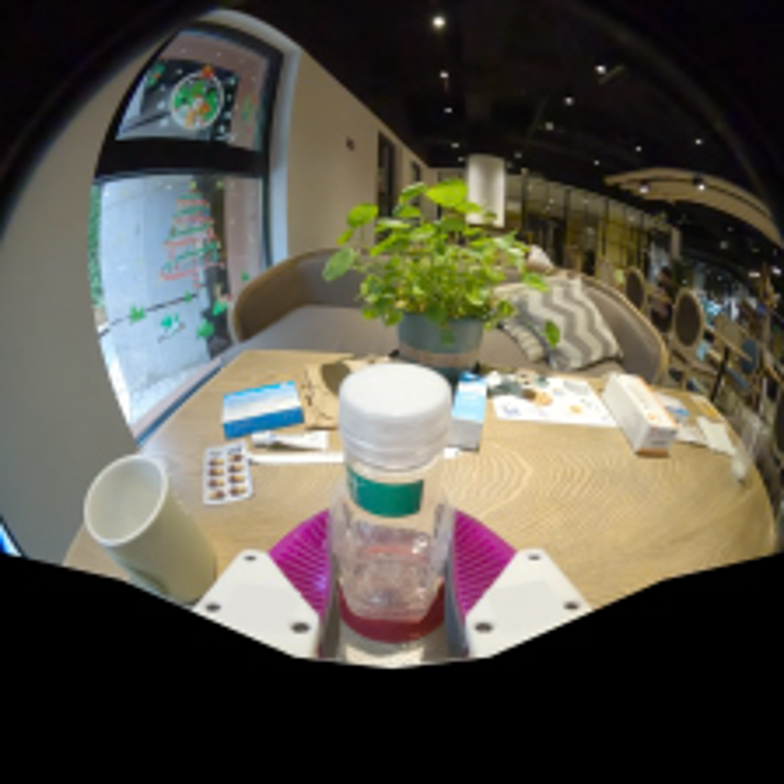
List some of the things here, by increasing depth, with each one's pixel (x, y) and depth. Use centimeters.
pill blister pack: [225, 467], 29.3 cm
white tube: [316, 442], 33.8 cm
blue medicine box: [246, 411], 34.4 cm
white orange box: [631, 404], 34.6 cm
potted green plant: [439, 281], 35.8 cm
blue medicine box: [470, 397], 36.0 cm
brown paper bag: [320, 383], 38.7 cm
white paper sheet: [558, 400], 43.3 cm
zigzag patterned pillow: [586, 337], 103.9 cm
grey sofa: [288, 306], 131.9 cm

